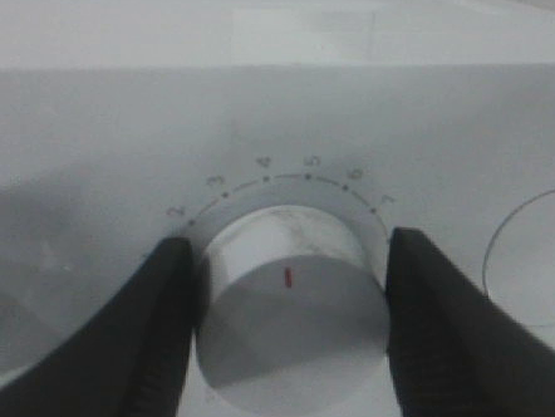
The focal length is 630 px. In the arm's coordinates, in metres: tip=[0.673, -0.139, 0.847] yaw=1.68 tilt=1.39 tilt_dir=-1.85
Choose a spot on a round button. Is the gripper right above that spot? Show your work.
Round button: at (553, 258)
Going straight down, the gripper lands at: (283, 284)
Offset right in the picture ≈ 0.002 m
Offset up in the picture ≈ 0.004 m
Picture right, in the arm's axes = (cos(yaw), sin(yaw)) = (cos(1.68), sin(1.68)) = (-0.109, 0.994)
Picture up, in the arm's axes = (-sin(yaw), cos(yaw)) = (-0.994, -0.109)
Move = offset right × picture right + offset up × picture up = 0.002 × (-0.109, 0.994) + 0.004 × (-0.994, -0.109) = (-0.004, 0.002) m
New position = tip + move = (0.673, -0.139) + (-0.004, 0.002) = (0.669, -0.137) m
Distance to move = √((-0.004)² + 0.002²) = 0.004 m
Lined up (within 0.02 m)? 0.004 < 0.02, so yes
